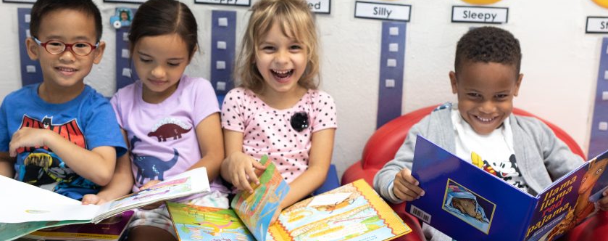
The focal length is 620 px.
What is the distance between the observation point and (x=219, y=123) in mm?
2135

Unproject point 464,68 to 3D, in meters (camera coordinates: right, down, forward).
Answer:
(0.50, -0.16, 1.93)

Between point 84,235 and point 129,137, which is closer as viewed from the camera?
point 84,235

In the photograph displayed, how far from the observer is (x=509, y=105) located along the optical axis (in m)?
1.92

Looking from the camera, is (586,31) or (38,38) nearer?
(38,38)

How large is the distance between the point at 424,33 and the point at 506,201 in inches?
39.1

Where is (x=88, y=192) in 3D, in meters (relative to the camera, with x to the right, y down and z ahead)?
(-0.68, 0.23, 1.99)

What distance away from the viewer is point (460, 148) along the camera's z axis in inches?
78.6

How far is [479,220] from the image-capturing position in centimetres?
159

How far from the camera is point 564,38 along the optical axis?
232 cm

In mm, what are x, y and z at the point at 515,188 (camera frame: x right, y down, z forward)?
(503, 161, 1452)

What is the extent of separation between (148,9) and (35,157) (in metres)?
0.58

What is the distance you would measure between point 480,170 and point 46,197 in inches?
46.2

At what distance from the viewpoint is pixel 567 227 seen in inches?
67.5

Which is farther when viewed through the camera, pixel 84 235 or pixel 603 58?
pixel 603 58

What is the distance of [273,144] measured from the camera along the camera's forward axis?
2.10 meters

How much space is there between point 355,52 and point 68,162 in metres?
1.09

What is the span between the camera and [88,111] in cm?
201

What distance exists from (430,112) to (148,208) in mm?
1011

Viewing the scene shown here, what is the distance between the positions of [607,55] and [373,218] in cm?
124

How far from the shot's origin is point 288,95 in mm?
2153
